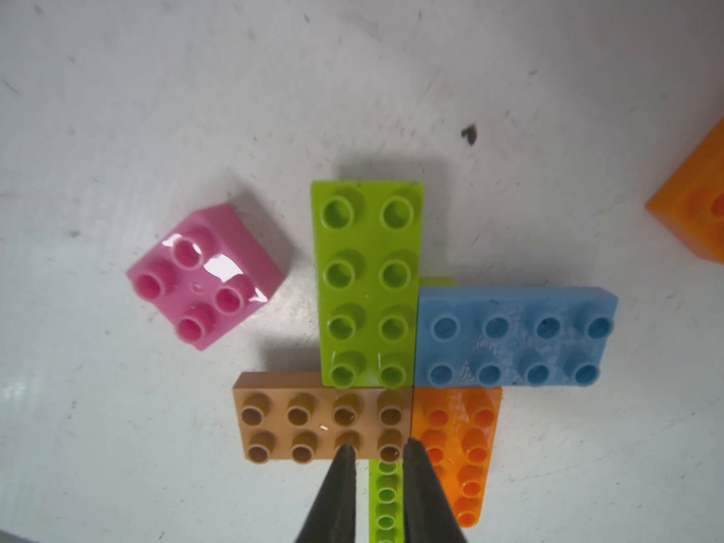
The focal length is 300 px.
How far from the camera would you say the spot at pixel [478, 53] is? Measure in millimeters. Around 90 mm.
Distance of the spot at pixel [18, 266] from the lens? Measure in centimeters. Its depth is about 10 cm.
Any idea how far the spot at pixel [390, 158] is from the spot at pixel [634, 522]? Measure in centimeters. Roughly 22 cm.
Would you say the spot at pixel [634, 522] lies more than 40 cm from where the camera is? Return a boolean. False
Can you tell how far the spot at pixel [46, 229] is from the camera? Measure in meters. The camera is 0.10 m from the spot at pixel [46, 229].
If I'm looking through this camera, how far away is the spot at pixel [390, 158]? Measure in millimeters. It's roughly 96 mm from the lens.
